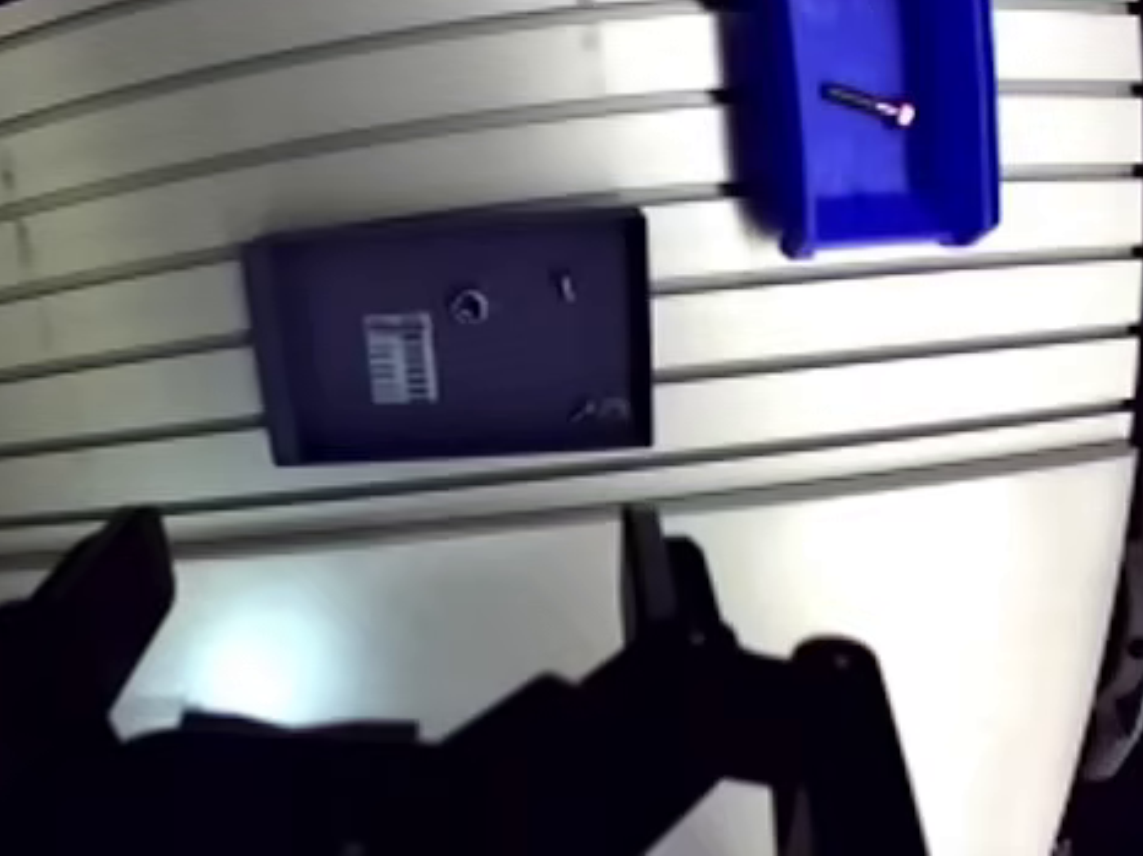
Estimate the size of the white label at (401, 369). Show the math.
Physical span ≈ 4.9 cm
Opposite edges: (397, 315), (405, 402)
Span in pixels = sqrt((405 - 397)^2 + (402 - 315)^2) = 87 px
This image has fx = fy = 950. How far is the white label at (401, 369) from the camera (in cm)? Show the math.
Depth = focal length * physical span / span in pixels = 950 * 4.9 / 87 = 53.5 cm
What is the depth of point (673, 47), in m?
0.458
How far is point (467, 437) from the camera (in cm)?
52.4
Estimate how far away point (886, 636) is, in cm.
56.6
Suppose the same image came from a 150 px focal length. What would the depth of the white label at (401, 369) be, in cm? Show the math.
Depth = focal length * physical span / span in pixels = 150 * 4.9 / 87 = 8.4 cm
